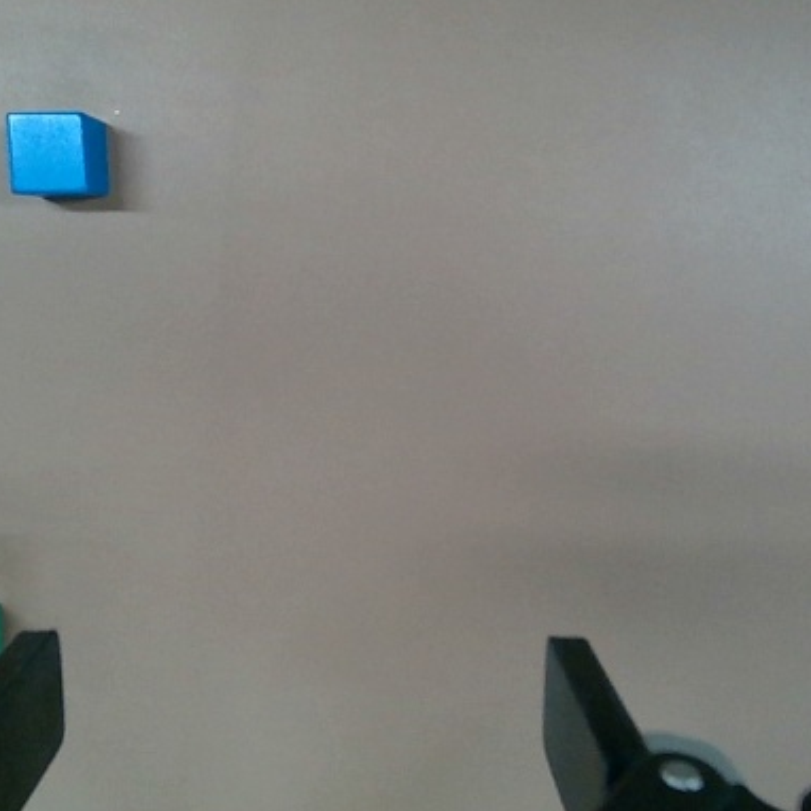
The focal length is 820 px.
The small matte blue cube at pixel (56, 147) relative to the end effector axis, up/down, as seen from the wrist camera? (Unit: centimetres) 15.0 centimetres up.
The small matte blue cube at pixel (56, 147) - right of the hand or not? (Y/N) N.
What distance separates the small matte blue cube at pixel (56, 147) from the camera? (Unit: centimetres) Somewhere near 51.0 centimetres.
